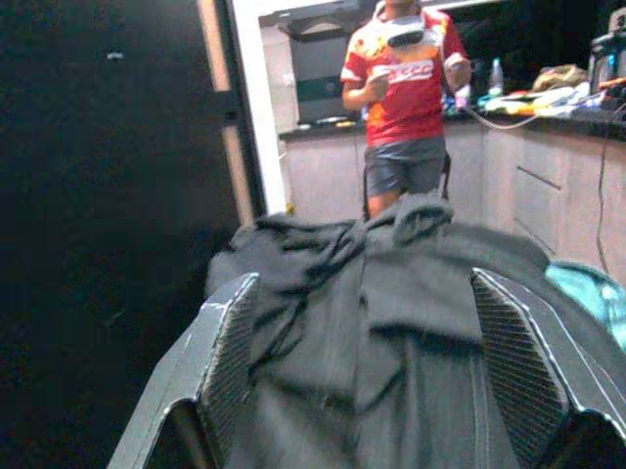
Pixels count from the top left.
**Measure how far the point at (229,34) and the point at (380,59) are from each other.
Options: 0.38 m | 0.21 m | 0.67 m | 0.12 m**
0.67 m

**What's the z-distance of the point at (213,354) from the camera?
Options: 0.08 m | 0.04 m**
0.08 m

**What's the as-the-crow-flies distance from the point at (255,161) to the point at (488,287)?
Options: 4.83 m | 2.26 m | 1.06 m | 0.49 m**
1.06 m

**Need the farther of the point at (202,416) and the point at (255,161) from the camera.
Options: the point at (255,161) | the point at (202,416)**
the point at (255,161)

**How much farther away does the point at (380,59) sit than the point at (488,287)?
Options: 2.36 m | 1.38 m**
1.38 m

